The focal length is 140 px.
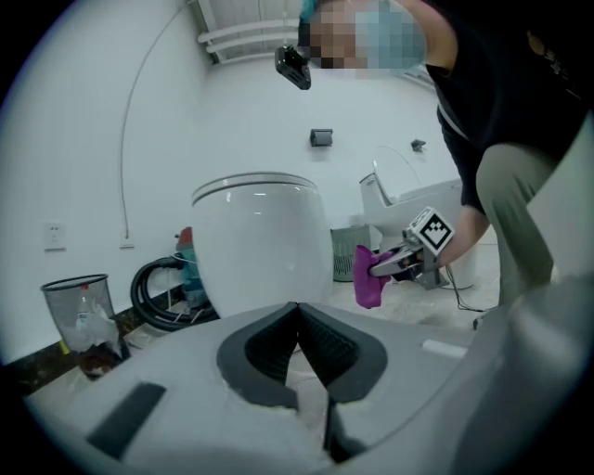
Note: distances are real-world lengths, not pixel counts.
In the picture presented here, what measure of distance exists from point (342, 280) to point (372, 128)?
1389 mm

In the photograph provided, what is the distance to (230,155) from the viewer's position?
0.996 meters

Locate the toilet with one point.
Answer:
[260, 241]

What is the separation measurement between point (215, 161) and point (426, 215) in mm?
1340

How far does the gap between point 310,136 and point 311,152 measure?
0.470 feet

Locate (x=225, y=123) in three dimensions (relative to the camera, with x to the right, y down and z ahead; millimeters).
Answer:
(-647, -1013, 978)

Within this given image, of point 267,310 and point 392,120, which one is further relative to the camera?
point 392,120

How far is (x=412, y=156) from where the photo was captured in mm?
1070

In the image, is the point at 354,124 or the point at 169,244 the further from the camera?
the point at 354,124

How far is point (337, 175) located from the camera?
1.042 meters

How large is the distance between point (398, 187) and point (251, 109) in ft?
4.721

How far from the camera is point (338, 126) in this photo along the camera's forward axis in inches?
40.41

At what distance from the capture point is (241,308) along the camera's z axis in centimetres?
22.5

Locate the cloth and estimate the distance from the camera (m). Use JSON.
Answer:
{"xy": [367, 276], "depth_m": 0.289}

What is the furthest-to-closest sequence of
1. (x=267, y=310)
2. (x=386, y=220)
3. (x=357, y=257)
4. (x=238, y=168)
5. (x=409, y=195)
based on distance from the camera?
(x=238, y=168)
(x=386, y=220)
(x=409, y=195)
(x=357, y=257)
(x=267, y=310)

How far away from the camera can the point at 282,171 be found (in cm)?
102.3

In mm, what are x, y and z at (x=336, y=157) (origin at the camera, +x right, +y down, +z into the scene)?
(322, -648, 1036)

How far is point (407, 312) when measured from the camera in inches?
14.81

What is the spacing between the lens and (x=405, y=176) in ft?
3.029
